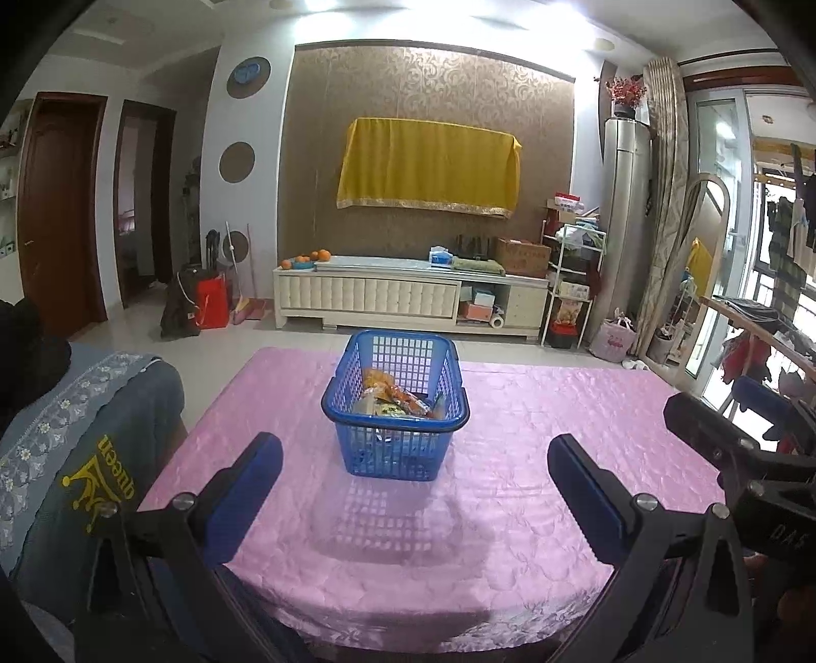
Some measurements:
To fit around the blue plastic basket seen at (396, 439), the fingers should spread 6.8 inches.
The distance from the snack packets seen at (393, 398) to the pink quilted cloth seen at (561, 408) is 13.8 inches.
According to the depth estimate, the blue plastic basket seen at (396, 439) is 13.8 inches from the camera.
